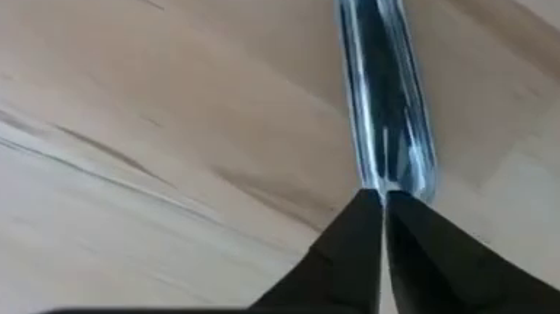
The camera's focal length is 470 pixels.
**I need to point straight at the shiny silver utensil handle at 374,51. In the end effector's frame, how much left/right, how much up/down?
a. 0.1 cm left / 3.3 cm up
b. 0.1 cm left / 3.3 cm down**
a

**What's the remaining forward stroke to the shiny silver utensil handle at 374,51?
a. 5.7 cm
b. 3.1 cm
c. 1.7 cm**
c

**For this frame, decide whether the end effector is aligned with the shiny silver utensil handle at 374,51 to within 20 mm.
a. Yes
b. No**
b

